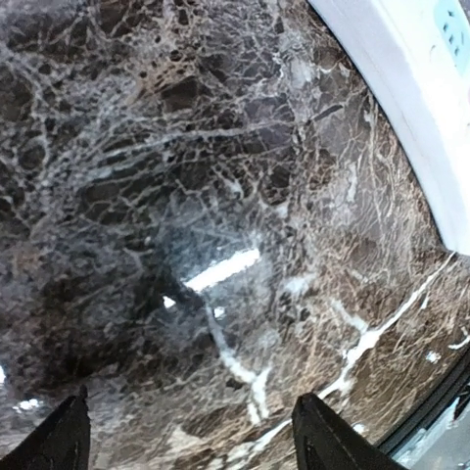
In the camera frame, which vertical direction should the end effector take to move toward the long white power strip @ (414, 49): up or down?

up

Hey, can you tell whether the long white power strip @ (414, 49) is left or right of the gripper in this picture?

right

